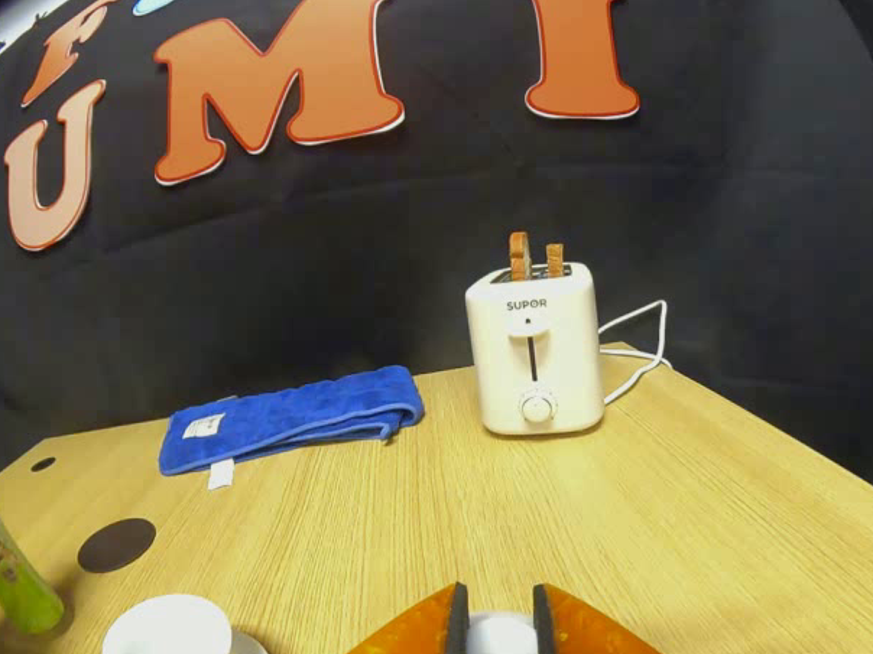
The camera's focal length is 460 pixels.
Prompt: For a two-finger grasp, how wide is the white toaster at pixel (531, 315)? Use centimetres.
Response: About 12.1 centimetres across.

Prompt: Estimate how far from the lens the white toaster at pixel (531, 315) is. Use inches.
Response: I'd say 16.3 inches.

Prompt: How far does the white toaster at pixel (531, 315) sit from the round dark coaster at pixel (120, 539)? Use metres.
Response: I get 0.474 metres.

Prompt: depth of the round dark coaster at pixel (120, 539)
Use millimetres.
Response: Around 318 millimetres.

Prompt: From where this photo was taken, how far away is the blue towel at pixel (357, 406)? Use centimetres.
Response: 53.8 centimetres.

